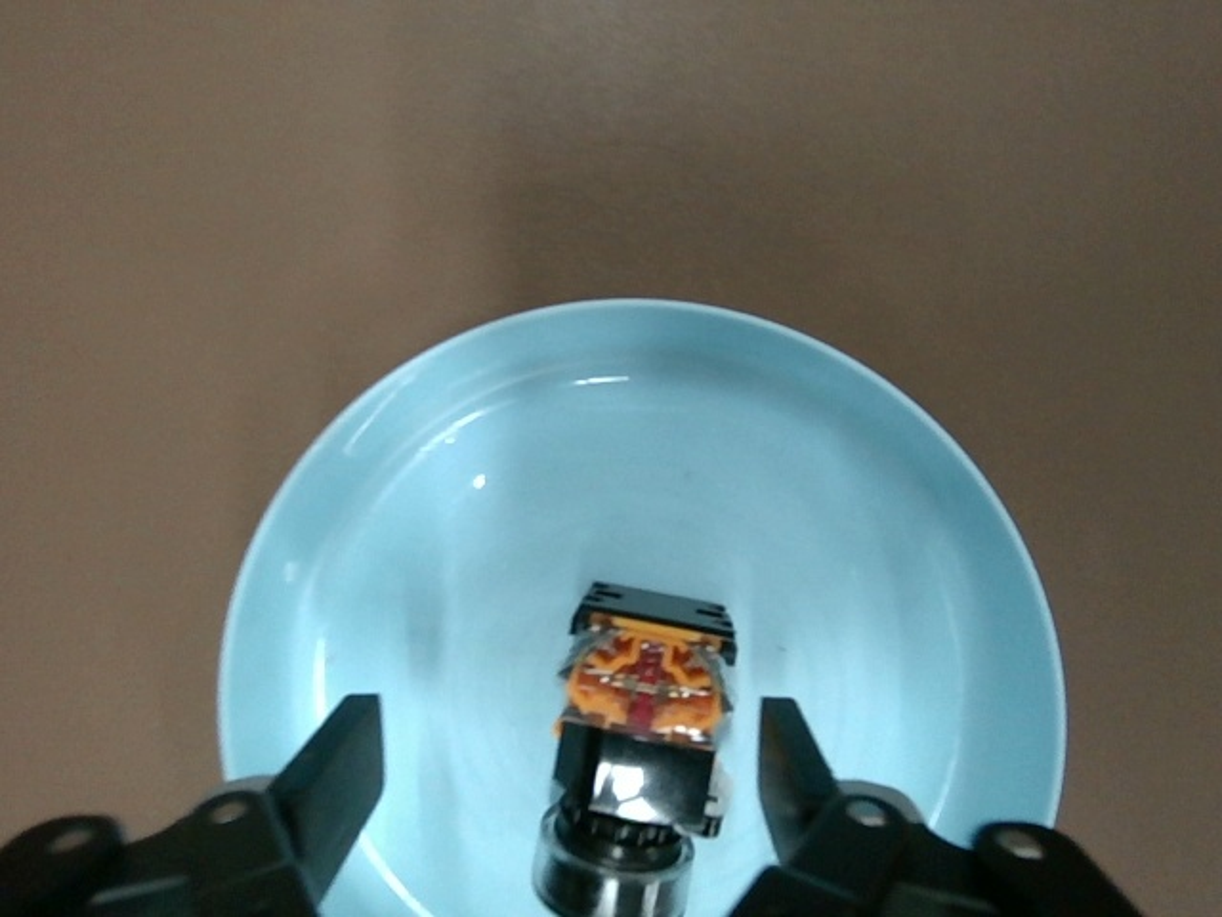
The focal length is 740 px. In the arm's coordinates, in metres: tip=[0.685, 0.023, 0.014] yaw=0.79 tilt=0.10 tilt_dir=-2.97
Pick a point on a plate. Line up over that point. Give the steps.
Plate: at (669, 447)
Going straight down, the gripper lands at: (570, 746)
Offset right in the picture ≈ 0.024 m
Offset up in the picture ≈ 0.066 m
Picture right, in the arm's axes = (cos(yaw), sin(yaw)) = (cos(0.79), sin(0.79)) = (0.704, 0.710)
Picture up, in the arm's axes = (-sin(yaw), cos(yaw)) = (-0.710, 0.704)
Move = offset right × picture right + offset up × picture up = 0.024 × (0.704, 0.710) + 0.066 × (-0.710, 0.704) = (-0.030, 0.064) m
New position = tip + move = (0.685, 0.023) + (-0.030, 0.064) = (0.655, 0.087) m
Distance to move = √((-0.030)² + 0.064²) = 0.071 m
Lined up already (within 0.02 m)? 0.071 ≥ 0.02, so no
